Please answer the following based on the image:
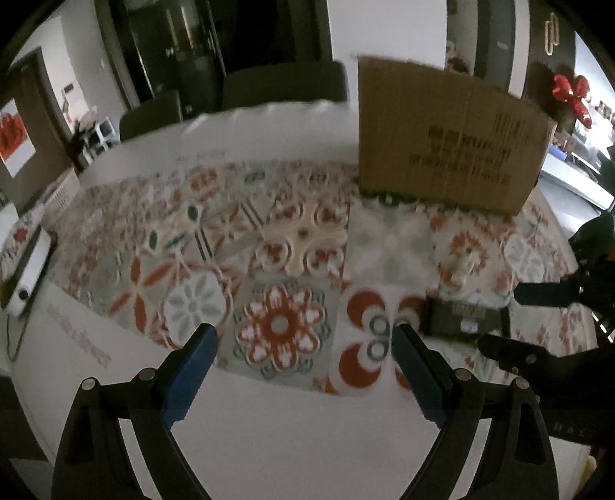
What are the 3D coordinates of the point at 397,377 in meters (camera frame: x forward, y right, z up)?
(0.154, 0.070, -0.088)

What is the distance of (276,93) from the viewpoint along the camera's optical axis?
525 mm

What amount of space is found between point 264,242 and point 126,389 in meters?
0.20

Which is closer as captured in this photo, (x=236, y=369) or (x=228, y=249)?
(x=236, y=369)

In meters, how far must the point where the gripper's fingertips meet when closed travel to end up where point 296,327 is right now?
0.06

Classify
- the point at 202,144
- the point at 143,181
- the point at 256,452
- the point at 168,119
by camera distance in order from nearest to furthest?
the point at 256,452 < the point at 143,181 < the point at 202,144 < the point at 168,119

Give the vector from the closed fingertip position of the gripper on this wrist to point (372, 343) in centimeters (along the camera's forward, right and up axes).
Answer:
(4.2, 5.3, -3.0)

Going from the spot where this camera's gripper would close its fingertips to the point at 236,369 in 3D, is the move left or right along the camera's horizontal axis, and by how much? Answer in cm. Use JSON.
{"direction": "left", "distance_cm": 5.5}

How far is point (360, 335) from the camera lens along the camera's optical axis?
0.584 ft

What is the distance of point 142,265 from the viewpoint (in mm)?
247

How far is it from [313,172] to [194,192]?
0.583ft

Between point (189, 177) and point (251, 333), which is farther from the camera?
point (189, 177)

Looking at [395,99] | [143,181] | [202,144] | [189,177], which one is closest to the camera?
[395,99]

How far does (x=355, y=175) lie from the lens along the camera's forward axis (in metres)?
0.29

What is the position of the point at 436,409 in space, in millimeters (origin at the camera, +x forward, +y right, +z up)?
(60, 45, -51)

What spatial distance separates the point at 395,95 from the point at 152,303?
0.32m

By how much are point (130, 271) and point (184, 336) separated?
139mm

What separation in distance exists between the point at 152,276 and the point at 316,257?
0.630ft

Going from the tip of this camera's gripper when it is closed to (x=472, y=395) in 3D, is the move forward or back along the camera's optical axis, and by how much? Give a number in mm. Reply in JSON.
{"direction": "back", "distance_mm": 76}

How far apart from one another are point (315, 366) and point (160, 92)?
2.01 meters

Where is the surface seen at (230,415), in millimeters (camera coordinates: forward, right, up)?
(149, -58, -119)

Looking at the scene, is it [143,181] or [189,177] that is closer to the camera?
[189,177]

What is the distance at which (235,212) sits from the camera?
27.6cm

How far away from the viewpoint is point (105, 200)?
0.38 m

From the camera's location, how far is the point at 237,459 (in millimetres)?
128

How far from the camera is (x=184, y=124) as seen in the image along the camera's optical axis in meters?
0.55

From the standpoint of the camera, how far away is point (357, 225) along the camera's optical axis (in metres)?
0.24
